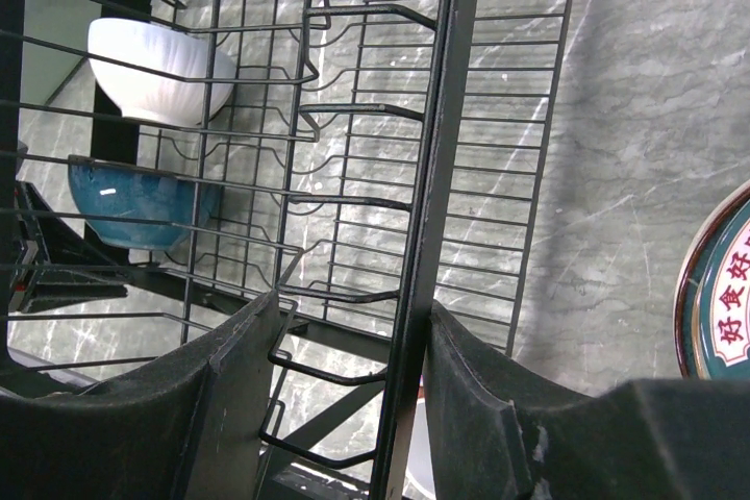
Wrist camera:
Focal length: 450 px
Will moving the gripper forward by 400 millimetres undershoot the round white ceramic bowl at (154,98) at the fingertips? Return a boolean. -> false
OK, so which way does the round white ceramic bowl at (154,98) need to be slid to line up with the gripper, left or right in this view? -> right
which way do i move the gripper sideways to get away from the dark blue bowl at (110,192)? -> right
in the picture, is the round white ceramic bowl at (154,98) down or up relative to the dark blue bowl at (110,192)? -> up
